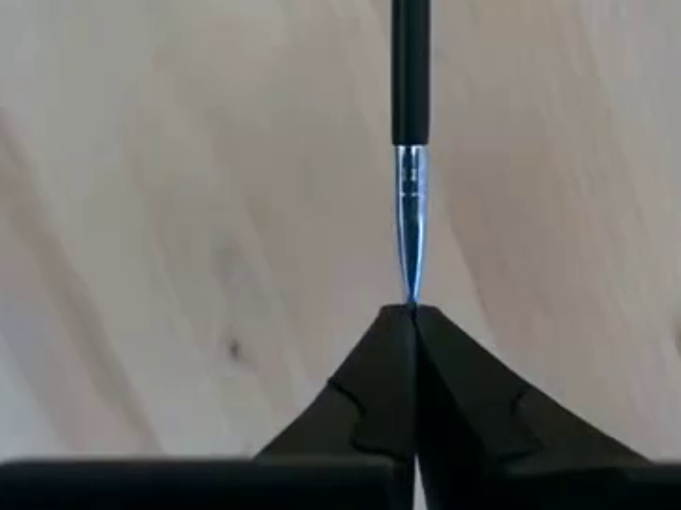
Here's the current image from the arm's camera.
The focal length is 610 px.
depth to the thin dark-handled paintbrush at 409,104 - 0.099 m.
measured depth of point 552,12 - 0.147 m.
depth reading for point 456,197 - 0.157 m.
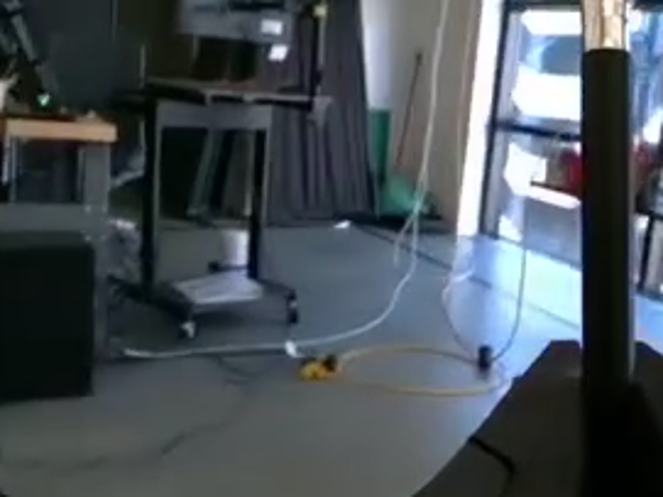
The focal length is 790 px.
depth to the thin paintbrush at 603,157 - 0.089 m.
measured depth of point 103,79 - 4.793 m.
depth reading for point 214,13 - 3.153 m.
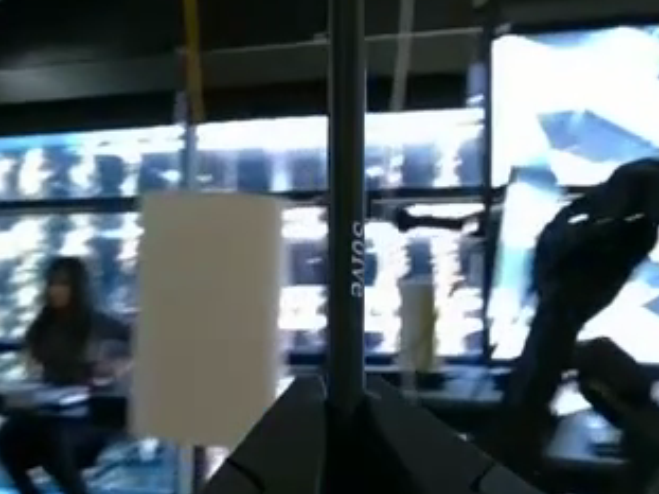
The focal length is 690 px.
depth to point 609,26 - 3.310 m.
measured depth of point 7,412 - 2.180 m.
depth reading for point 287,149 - 3.620 m.
